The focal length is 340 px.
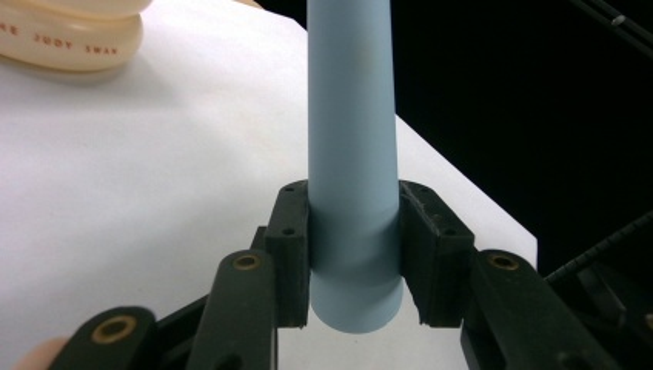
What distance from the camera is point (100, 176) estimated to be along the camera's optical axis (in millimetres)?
156

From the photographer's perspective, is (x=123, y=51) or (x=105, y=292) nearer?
(x=105, y=292)

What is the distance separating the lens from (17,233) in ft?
0.396

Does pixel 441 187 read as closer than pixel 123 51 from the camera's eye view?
No

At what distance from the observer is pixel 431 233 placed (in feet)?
0.248

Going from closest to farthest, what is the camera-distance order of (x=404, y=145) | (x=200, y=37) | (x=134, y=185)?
(x=134, y=185)
(x=200, y=37)
(x=404, y=145)

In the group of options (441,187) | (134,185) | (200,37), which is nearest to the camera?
(134,185)

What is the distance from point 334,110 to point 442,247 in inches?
1.67

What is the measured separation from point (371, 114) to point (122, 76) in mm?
197

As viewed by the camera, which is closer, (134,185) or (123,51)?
(134,185)

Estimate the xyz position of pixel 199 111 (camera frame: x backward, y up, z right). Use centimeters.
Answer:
(-23.3, 5.1, -8.9)

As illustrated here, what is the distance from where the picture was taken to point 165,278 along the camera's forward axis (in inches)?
5.53

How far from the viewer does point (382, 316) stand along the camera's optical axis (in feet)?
0.307

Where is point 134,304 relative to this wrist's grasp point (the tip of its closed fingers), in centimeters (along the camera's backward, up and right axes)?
(-1.3, -3.8, -8.3)

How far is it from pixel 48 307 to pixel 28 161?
0.068 metres

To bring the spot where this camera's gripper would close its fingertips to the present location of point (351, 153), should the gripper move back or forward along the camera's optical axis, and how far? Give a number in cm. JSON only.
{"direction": "back", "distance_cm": 2.7}

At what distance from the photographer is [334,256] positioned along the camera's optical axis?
9.0 cm

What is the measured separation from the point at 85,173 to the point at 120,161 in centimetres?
1.8

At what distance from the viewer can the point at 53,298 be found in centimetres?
11.4

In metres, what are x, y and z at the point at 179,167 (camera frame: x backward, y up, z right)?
(-0.188, 0.010, -0.083)

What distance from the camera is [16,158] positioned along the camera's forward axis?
0.139 metres

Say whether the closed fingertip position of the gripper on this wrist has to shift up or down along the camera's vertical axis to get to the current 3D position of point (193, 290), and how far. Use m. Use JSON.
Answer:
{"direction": "down", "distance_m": 0.038}

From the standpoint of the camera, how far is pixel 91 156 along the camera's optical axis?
160 mm

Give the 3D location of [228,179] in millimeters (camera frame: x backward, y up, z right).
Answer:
(-203, 3, -59)

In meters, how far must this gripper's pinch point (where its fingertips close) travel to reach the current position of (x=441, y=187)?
0.301

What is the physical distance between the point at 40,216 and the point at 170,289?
0.185 ft
